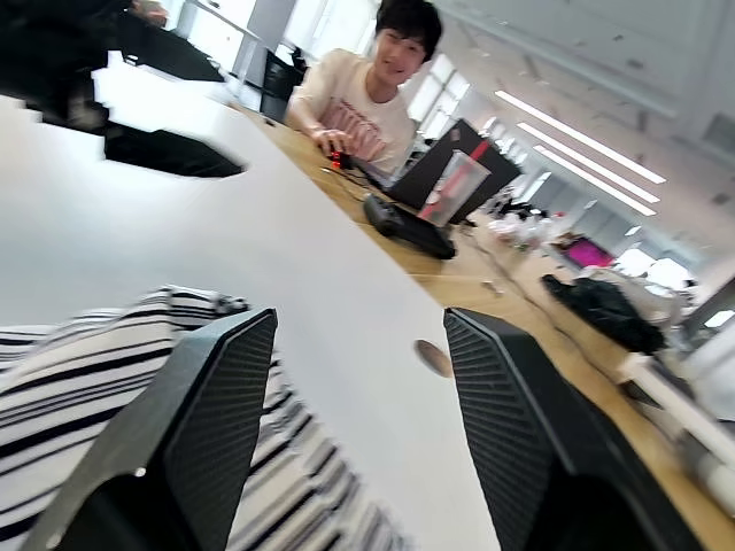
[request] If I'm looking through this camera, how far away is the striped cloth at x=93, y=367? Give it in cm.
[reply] 16.6 centimeters
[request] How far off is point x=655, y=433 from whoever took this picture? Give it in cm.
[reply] 51.4 centimeters
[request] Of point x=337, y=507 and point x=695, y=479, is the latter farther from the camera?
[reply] yes
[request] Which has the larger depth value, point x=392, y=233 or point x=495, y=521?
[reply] point x=392, y=233
